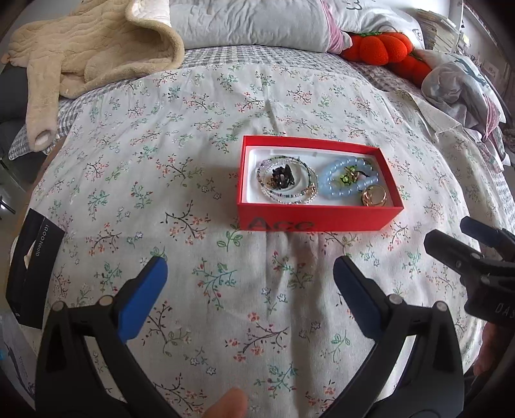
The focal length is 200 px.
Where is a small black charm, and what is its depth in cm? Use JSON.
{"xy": [283, 179], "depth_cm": 20.2}
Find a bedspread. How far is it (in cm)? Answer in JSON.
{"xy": [251, 311], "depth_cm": 17.4}
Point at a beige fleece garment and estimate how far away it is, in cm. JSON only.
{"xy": [144, 49], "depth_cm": 43.9}
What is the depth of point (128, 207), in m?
0.23
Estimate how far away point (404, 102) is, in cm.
37.5
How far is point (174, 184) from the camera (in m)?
0.25
